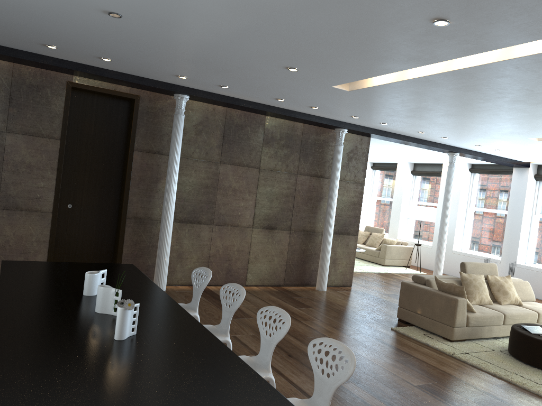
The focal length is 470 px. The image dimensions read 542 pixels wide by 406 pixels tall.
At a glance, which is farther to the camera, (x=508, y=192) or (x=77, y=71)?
(x=508, y=192)

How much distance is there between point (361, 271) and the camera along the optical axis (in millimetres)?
11033

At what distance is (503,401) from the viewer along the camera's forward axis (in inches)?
170

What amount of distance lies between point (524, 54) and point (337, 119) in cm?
429

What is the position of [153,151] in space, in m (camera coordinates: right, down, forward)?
(-1.75, -0.76, 7.00)

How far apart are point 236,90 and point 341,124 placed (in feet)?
7.50

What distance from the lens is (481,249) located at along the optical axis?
11994mm

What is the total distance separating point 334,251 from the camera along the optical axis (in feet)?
28.8

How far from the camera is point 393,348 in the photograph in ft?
18.1

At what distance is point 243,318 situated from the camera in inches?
236

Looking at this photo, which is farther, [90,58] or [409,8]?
[90,58]

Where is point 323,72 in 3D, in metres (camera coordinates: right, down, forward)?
(0.56, -1.40, 5.05)

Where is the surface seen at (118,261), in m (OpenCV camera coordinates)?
(-2.23, 0.87, 6.89)

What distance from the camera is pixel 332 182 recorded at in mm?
8311

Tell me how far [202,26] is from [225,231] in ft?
13.6

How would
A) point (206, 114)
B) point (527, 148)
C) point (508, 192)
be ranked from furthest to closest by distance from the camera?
point (508, 192) > point (527, 148) > point (206, 114)

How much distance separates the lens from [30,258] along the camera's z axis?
6327 mm

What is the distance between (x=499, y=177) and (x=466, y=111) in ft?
21.4

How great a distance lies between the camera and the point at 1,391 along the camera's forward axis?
190 centimetres

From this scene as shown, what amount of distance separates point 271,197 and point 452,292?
328 cm

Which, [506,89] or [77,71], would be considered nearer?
[506,89]

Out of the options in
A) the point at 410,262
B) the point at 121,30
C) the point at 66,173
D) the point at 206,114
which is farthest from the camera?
the point at 410,262

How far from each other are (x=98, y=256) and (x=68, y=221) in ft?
2.22
